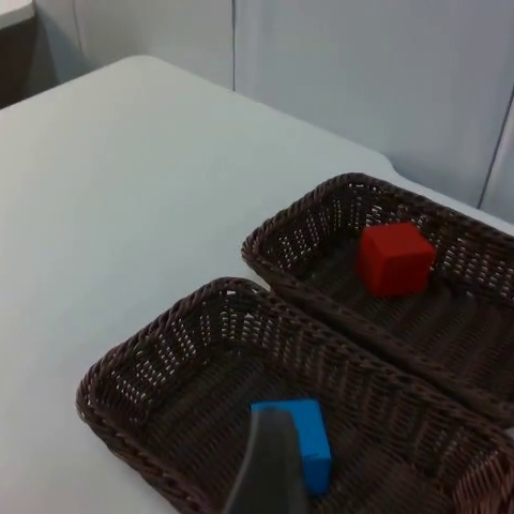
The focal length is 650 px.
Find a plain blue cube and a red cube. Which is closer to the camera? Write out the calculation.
Plain blue cube: at (315, 454), depth ≈ 44.8 cm
Red cube: at (396, 257), depth ≈ 58.5 cm
Depths: 44.8 < 58.5
Closer: plain blue cube
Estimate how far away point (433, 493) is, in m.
0.474
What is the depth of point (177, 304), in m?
0.558
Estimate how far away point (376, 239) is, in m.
0.602
